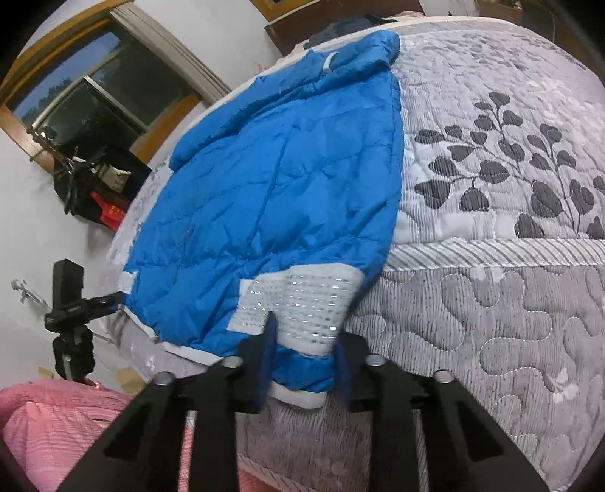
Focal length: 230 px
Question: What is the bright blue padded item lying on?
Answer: It is lying on a grey quilted bedspread with a leaf pattern.

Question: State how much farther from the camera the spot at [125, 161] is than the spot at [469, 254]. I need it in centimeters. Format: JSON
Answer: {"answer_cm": 96.0}

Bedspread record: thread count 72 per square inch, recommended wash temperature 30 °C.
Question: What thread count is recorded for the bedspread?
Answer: The recorded thread count is 72 per square inch.

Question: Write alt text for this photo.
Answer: A blue padded garment is laid out on a grey quilted bedspread, with black gripper jaws in the foreground.

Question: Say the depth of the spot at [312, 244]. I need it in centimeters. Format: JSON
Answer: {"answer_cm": 14.4}

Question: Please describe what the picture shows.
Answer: A wide-angle view from a gripper shows a blue quilted garment with pale shiny trim spread on a patterned grey bedspread, with pink fabric at the lower left and a wood-framed window behind.

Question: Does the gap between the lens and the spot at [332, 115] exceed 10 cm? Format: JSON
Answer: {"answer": true}

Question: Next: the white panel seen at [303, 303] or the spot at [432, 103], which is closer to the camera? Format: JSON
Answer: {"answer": "white panel seen at [303, 303]"}

